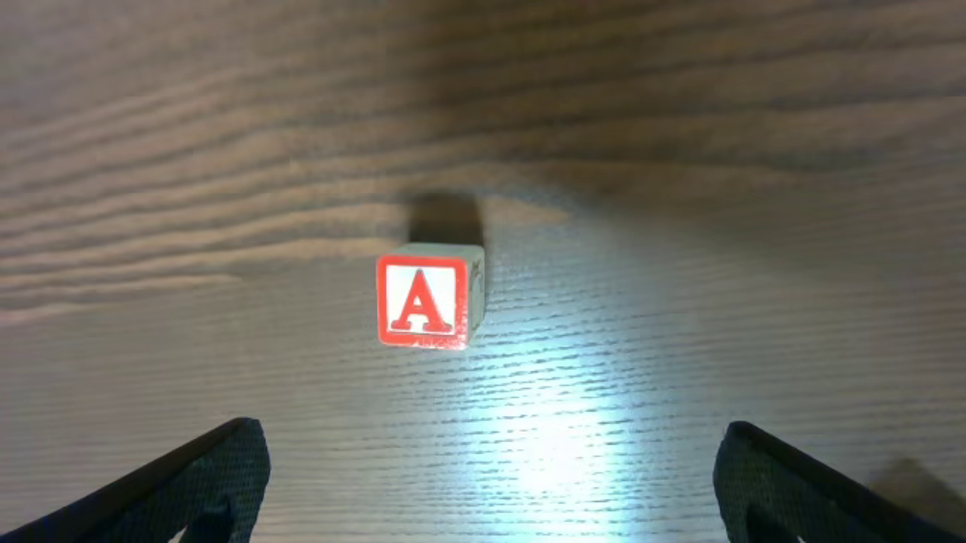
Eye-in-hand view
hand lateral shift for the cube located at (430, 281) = 0.6 in left.
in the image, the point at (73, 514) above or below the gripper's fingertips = Below.
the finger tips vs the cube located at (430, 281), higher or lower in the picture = Lower.
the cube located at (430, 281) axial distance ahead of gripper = 2.7 in.
